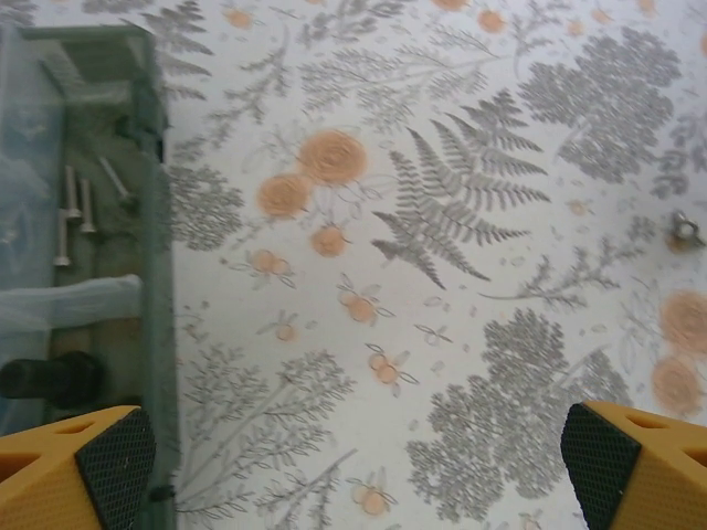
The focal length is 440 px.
Q1. Tell me the distance from the viewpoint to the spot at pixel x=210, y=34. Use a full sentence.
A1. The estimated depth of the spot at pixel x=210, y=34 from the camera is 30 centimeters.

Q2. the depth at the spot at pixel x=569, y=41? Use a full sentence.
A2. The z-distance from the camera to the spot at pixel x=569, y=41 is 33 centimeters.

Q3. Which sits in front relative to the camera, the organiser box at x=155, y=221 or the spot at pixel x=683, y=179? Use a full sentence.
A3. From the camera's viewpoint, the closer of the organiser box at x=155, y=221 and the spot at pixel x=683, y=179 is the organiser box at x=155, y=221.

Q4. how far away is the spot at pixel x=392, y=74 from the camera in this shot
Use a full sentence.
A4. The depth at the spot at pixel x=392, y=74 is 30 centimeters.

Q5. Give the 3D distance separating the spot at pixel x=568, y=487 and the organiser box at x=155, y=221. Use a full sentence.
A5. The vector from the spot at pixel x=568, y=487 to the organiser box at x=155, y=221 has a length of 24 centimeters.

Q6. I'd like the distance from the camera to the spot at pixel x=568, y=487. Use a full sentence.
A6. The camera's distance to the spot at pixel x=568, y=487 comes out to 22 centimeters.

Q7. how far between the spot at pixel x=392, y=74 and the spot at pixel x=569, y=41
Use a full sentence.
A7. The 3D distance between the spot at pixel x=392, y=74 and the spot at pixel x=569, y=41 comes to 15 centimeters.

